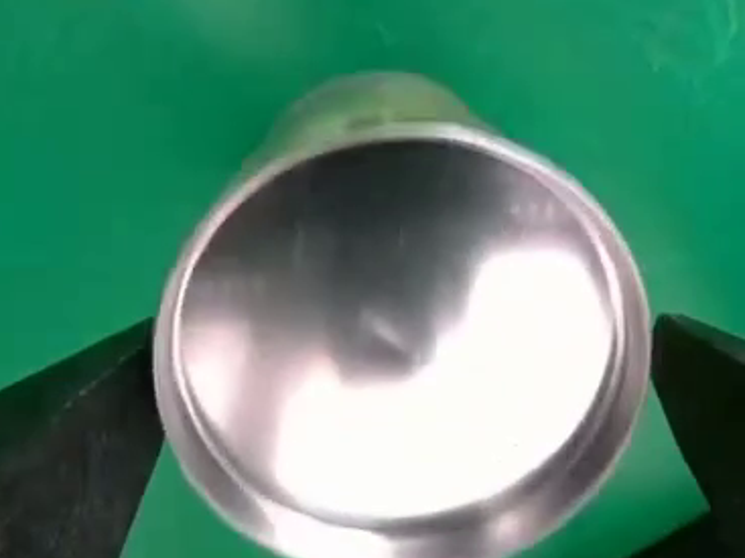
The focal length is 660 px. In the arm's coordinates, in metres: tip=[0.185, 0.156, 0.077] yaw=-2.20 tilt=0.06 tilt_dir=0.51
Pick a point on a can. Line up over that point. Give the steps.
Can: pixel (404, 321)
Spot straight below the gripper: (430, 352)
Offset right in the picture ≈ -0.004 m
Offset up in the picture ≈ 0.007 m
Picture right, in the arm's axes = (cos(yaw), sin(yaw)) = (cos(-2.20), sin(-2.20)) = (-0.589, -0.808)
Picture up, in the arm's axes = (-sin(yaw), cos(yaw)) = (0.808, -0.589)
Move = offset right × picture right + offset up × picture up = -0.004 × (-0.589, -0.808) + 0.007 × (0.808, -0.589) = (0.008, -0.001) m
Goal = tip + move = (0.185, 0.156) + (0.008, -0.001) = (0.193, 0.155) m
Distance to move = √(0.008² + (-0.001)²) = 0.008 m
Already lined up (within 0.02 m)? 0.008 < 0.02, so yes
